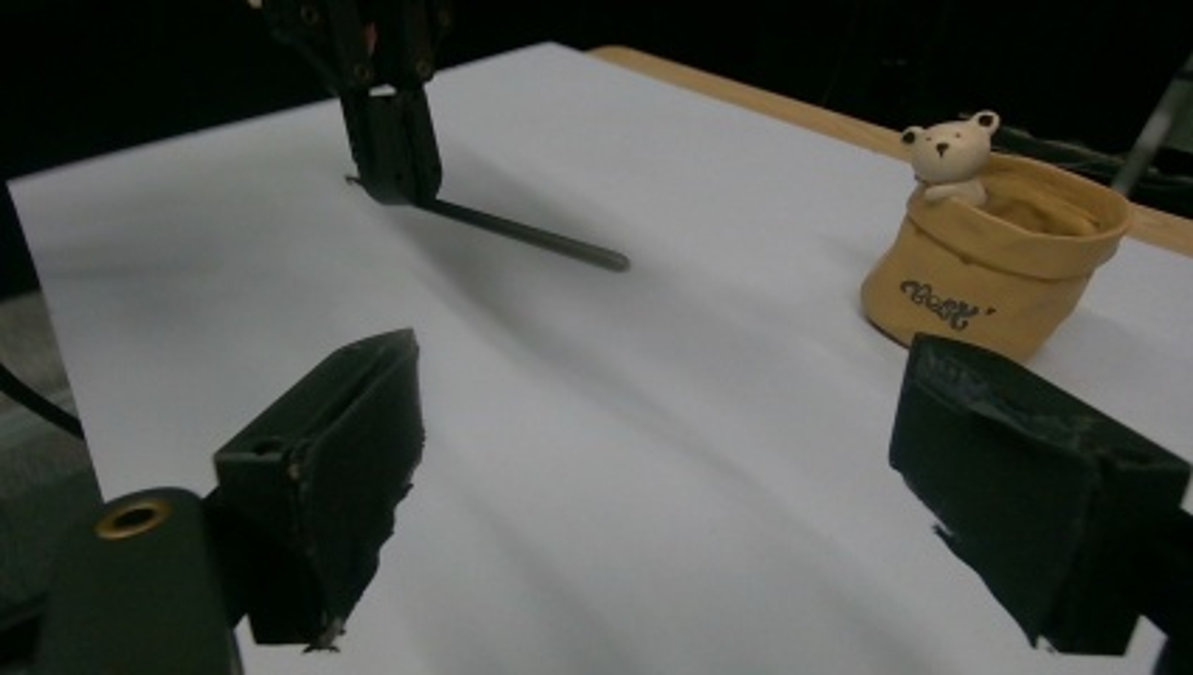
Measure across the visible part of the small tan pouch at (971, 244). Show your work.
Physical size: about 7.8 cm
Endpoints: (907, 203), (1072, 309)
Size in pixels = sqrt((1072 - 907)^2 + (309 - 203)^2) = 196 px
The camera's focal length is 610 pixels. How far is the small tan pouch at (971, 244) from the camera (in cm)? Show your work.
Distance from the camera = focal length * physical size / size in pixels = 610 * 7.8 / 196 = 24.3 cm
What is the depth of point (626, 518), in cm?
22.7
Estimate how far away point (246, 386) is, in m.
0.285
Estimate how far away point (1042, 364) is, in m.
0.283
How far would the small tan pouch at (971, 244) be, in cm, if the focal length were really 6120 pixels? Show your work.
Distance from the camera = focal length * physical size / size in pixels = 6120 * 7.8 / 196 = 243.6 cm
